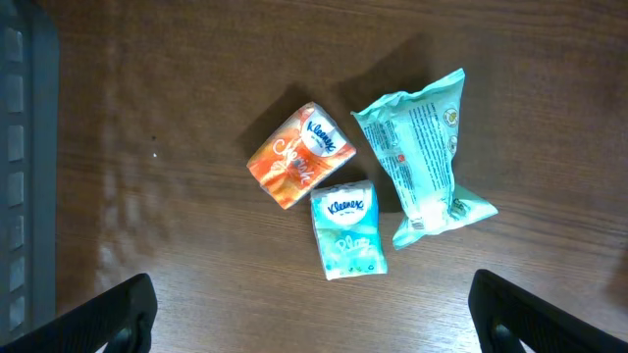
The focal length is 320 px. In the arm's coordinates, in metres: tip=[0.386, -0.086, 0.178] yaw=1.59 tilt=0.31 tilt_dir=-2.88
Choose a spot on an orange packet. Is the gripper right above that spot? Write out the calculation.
Orange packet: at (306, 150)
Spot straight below the gripper: (329, 187)
Error right in the picture ≈ -0.018 m
Error up in the picture ≈ 0.029 m
Picture right, in the arm's axes = (cos(yaw), sin(yaw)) = (cos(1.59), sin(1.59)) = (-0.019, 1.000)
Picture up, in the arm's axes = (-sin(yaw), cos(yaw)) = (-1.000, -0.019)
Move = error right * picture right + error up * picture up = -0.018 * (-0.019, 1.000) + 0.029 * (-1.000, -0.019) = (-0.029, -0.019) m
Target = tip + move = (0.386, -0.086) + (-0.029, -0.019) = (0.357, -0.105) m
Length of the move = sqrt((-0.029)^2 + (-0.019)^2) = 0.035 m
Lined up (within 0.02 m)? 0.035 >= 0.02, so no
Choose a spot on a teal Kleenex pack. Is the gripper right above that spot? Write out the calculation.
Teal Kleenex pack: at (345, 210)
Spot straight below the gripper: (329, 187)
Error right in the picture ≈ 0.013 m
Error up in the picture ≈ -0.016 m
Picture right, in the arm's axes = (cos(yaw), sin(yaw)) = (cos(1.59), sin(1.59)) = (-0.019, 1.000)
Picture up, in the arm's axes = (-sin(yaw), cos(yaw)) = (-1.000, -0.019)
Move = error right * picture right + error up * picture up = 0.013 * (-0.019, 1.000) + (-0.016) * (-1.000, -0.019) = (0.016, 0.013) m
Target = tip + move = (0.386, -0.086) + (0.016, 0.013) = (0.402, -0.073) m
Length of the move = sqrt(0.016^2 + 0.013^2) = 0.021 m
Lined up (within 0.02 m)? 0.021 >= 0.02, so no
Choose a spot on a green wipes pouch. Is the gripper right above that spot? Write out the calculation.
Green wipes pouch: at (408, 122)
Spot straight below the gripper: (329, 187)
Error right in the picture ≈ 0.054 m
Error up in the picture ≈ 0.052 m
Picture right, in the arm's axes = (cos(yaw), sin(yaw)) = (cos(1.59), sin(1.59)) = (-0.019, 1.000)
Picture up, in the arm's axes = (-sin(yaw), cos(yaw)) = (-1.000, -0.019)
Move = error right * picture right + error up * picture up = 0.054 * (-0.019, 1.000) + 0.052 * (-1.000, -0.019) = (-0.053, 0.053) m
Target = tip + move = (0.386, -0.086) + (-0.053, 0.053) = (0.333, -0.033) m
Length of the move = sqrt((-0.053)^2 + 0.053^2) = 0.075 m
Lined up (within 0.02 m)? 0.075 >= 0.02, so no
